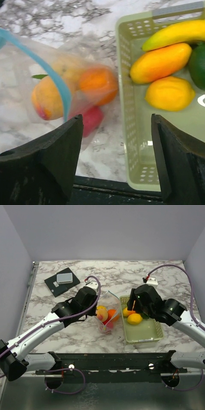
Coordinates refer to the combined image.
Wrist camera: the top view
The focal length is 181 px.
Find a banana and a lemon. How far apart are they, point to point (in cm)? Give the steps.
Banana: at (192, 31), depth: about 29.0 cm
Lemon: at (170, 93), depth: about 30.6 cm
Offset across the image: about 10.7 cm
Depth offset = 30.6 - 29.0 = 1.6 cm
Straight-line distance = sqrt(offset across the image^2 + depth offset^2) = sqrt(10.7^2 + 1.6^2) = 10.8 cm
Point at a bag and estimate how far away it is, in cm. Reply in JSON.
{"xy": [45, 90], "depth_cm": 29.5}
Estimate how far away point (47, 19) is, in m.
0.44
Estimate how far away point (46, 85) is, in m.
0.30
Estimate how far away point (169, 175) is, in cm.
9.4
